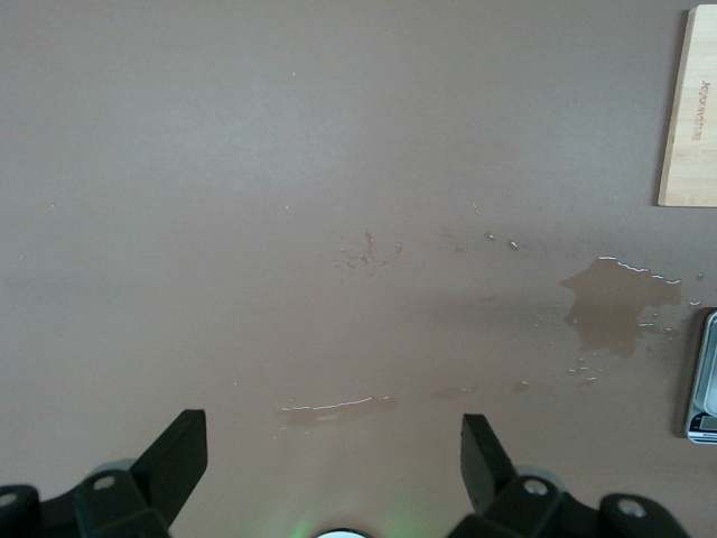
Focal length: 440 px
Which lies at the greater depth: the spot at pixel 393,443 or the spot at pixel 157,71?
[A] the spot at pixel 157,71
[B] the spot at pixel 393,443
B
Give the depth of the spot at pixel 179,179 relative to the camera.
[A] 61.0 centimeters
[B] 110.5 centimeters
A
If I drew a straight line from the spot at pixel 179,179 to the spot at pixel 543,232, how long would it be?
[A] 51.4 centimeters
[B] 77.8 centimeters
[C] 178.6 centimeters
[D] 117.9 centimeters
A
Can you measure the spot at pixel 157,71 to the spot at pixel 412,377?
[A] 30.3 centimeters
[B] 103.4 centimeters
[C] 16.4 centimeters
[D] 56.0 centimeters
D
